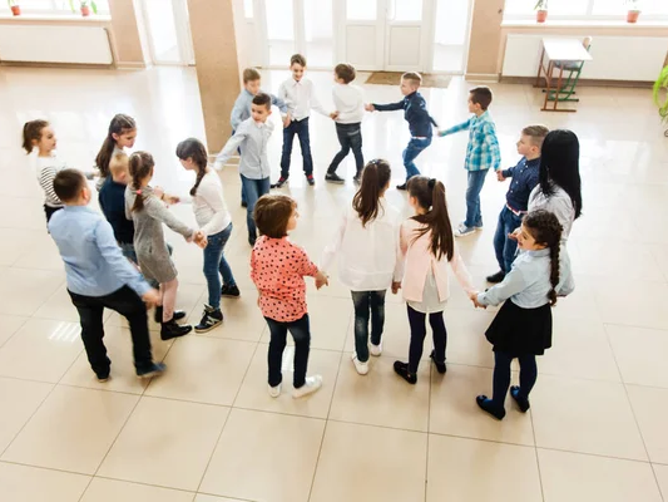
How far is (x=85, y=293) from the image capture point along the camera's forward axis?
9.57ft

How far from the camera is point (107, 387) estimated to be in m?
3.30

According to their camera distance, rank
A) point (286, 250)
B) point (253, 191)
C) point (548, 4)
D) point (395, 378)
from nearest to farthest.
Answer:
point (286, 250), point (395, 378), point (253, 191), point (548, 4)

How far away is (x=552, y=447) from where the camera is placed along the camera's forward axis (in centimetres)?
292

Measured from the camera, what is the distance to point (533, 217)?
2.54 meters

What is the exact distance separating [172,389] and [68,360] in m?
0.78

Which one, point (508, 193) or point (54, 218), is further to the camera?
point (508, 193)

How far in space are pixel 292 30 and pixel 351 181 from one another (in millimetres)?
5221

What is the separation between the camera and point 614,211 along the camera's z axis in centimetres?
510

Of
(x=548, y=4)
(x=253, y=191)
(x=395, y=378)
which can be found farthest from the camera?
(x=548, y=4)

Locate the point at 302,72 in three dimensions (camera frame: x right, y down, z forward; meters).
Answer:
(-0.30, -1.71, 5.19)

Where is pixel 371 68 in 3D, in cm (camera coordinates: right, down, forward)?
(64, -312, 932)

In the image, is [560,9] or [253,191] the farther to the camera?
[560,9]

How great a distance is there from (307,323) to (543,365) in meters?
1.56

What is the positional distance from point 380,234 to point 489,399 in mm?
1158

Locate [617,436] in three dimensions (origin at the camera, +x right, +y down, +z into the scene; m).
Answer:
(1.53, 1.00, 2.98)

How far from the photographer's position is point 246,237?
4.76 m

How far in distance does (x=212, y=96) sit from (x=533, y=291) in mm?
4319

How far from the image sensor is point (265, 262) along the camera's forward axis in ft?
8.76

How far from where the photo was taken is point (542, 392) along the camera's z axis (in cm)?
324

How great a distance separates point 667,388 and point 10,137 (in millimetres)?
7474

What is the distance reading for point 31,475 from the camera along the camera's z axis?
9.17 feet

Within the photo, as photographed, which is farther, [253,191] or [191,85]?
[191,85]
